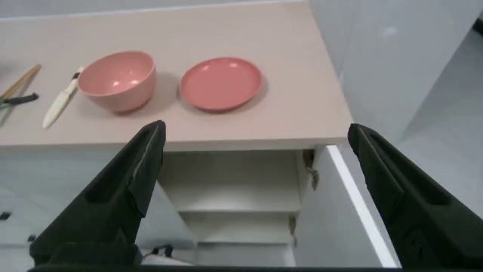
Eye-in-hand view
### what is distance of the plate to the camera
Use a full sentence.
The camera is separated from the plate by 558 millimetres.

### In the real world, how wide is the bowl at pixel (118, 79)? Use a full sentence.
The real width of the bowl at pixel (118, 79) is roughly 143 millimetres.

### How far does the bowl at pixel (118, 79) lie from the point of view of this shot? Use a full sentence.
Along the camera's viewing axis, the bowl at pixel (118, 79) is 537 millimetres out.

